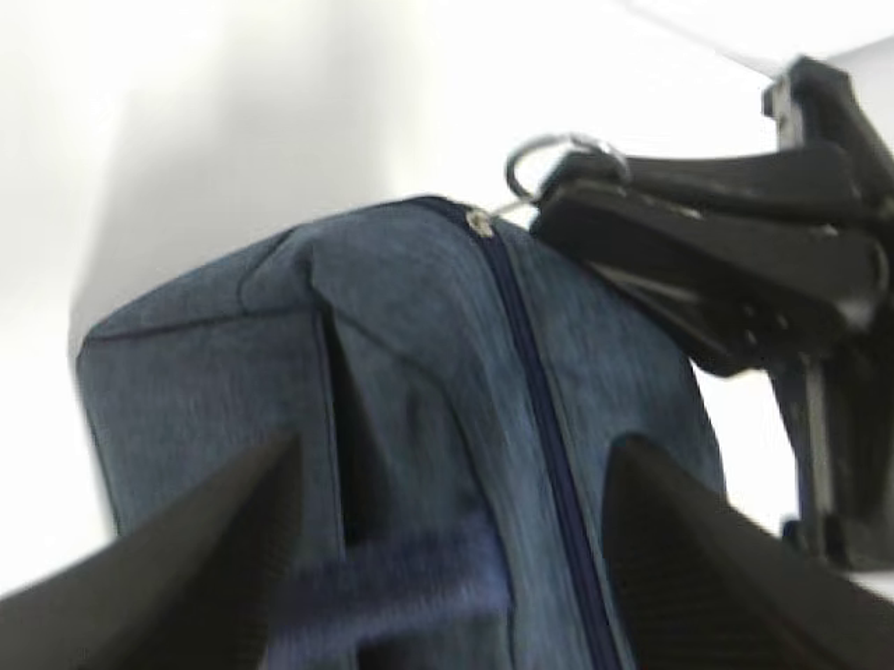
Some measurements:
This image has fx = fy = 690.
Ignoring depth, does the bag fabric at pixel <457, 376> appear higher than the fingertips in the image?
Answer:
Yes.
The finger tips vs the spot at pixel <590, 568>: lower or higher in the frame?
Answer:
Higher.
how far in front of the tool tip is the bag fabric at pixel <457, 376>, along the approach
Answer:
0.026 m.
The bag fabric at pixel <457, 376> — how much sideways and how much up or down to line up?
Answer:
Left by 0.000 m and up by 0.010 m.
